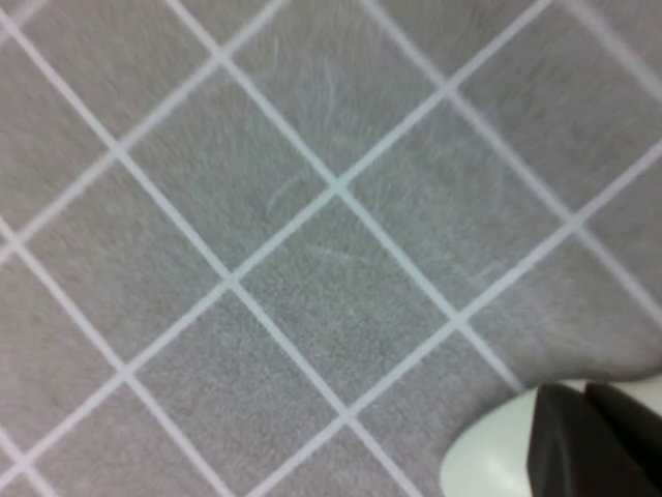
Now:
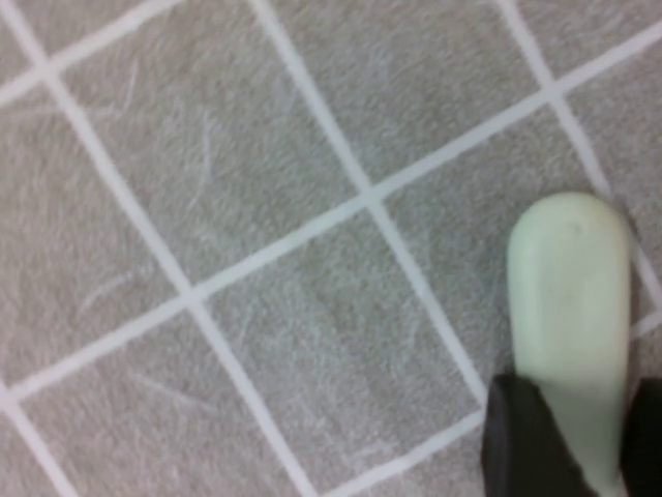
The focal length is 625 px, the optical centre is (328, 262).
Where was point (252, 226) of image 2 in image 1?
[369, 127]
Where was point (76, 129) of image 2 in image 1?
[245, 91]
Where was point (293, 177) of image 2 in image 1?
[391, 88]
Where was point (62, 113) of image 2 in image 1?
[235, 81]
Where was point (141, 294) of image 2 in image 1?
[305, 190]
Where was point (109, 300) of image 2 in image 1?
[285, 198]
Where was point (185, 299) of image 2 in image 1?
[334, 188]
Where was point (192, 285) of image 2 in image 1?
[337, 176]
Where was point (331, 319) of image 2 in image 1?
[438, 180]
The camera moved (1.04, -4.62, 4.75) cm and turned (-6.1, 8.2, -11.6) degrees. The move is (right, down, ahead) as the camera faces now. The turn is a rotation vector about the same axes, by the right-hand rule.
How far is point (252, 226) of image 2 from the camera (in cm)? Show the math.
Same point in image 1: (369, 127)
Lens distortion: small
Without the rotation = (369, 127) rotated by (6.1, -8.2, 11.6) degrees = (314, 58)
Disparity in y = 58 - 226 = -168 px
Pixels from centre = 58 - 262 = -204 px
Depth = (focal length * move down - pixels from centre * move ahead) / disparity = (625 * (-4.62) - (-204) * 4.75) / (-168) = (-2887.5 - (-969)) / (-168) = -1918.5 / (-168) = 11.4 cm
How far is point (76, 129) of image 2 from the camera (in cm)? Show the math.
Same point in image 1: (245, 91)
Lens distortion: small
Without the rotation = (245, 91) rotated by (6.1, -8.2, 11.6) degrees = (193, -12)
Disparity in y = -12 - 129 = -141 px
Pixels from centre = -12 - 262 = -274 px
Depth = (focal length * move down - pixels from centre * move ahead) / disparity = (625 * (-4.62) - (-274) * 4.75) / (-141) = (-2887.5 - (-1301.5)) / (-141) = -1586 / (-141) = 11.2 cm
